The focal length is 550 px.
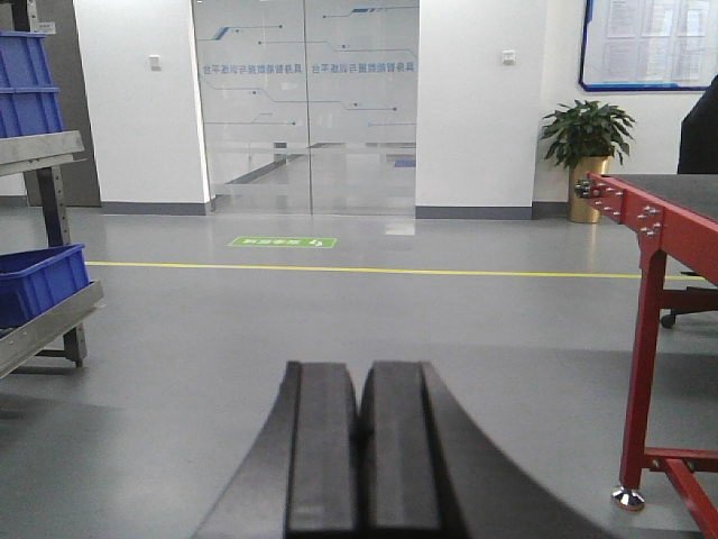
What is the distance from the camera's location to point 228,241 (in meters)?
3.953

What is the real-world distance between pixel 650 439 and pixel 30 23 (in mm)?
2315

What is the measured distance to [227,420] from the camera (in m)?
1.792

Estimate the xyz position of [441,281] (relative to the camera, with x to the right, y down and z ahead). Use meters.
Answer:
(0.449, 0.163, 3.077)

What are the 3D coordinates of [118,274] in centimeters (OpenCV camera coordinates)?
(-142.2, 13.3, 328.1)

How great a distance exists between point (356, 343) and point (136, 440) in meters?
0.940

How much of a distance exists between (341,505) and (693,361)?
247.5 cm

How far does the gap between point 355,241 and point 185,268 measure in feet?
3.827

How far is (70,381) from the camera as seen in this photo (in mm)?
2063

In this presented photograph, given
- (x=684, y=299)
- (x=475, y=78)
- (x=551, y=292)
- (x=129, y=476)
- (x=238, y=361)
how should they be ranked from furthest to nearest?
(x=475, y=78) → (x=551, y=292) → (x=238, y=361) → (x=129, y=476) → (x=684, y=299)

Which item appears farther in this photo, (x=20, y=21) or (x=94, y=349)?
(x=94, y=349)

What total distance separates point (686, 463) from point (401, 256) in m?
2.308

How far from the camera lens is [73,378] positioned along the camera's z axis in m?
2.072

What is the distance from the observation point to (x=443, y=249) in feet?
12.112

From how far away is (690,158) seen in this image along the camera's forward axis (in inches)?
101.17

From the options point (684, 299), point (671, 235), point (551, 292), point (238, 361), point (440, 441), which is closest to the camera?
point (440, 441)

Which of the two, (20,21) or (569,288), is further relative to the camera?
(569,288)

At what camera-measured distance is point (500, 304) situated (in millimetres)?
2736

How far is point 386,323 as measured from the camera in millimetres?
2527

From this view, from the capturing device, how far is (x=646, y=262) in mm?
1307

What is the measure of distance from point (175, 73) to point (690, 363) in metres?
4.121

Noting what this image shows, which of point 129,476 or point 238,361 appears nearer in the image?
point 129,476

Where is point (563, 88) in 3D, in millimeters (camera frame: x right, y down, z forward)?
(1640, -1323, 4521)
